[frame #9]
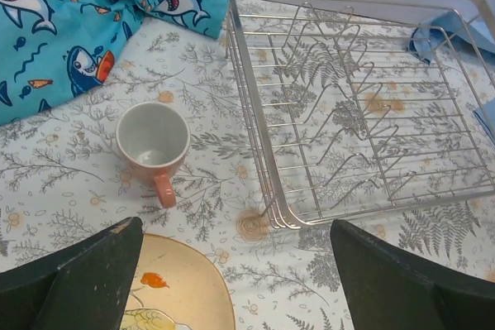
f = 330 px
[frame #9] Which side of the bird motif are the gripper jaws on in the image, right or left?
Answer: Right
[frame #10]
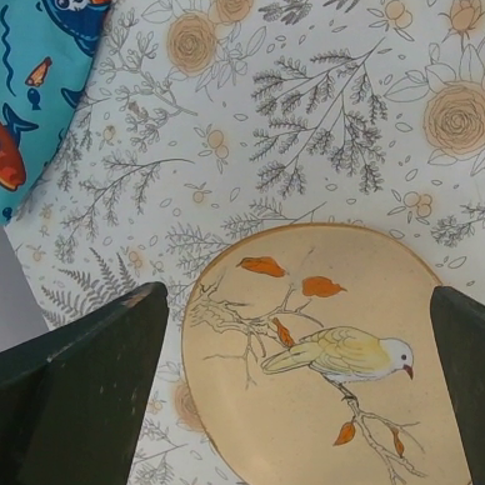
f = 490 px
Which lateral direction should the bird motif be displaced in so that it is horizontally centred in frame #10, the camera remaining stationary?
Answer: Left
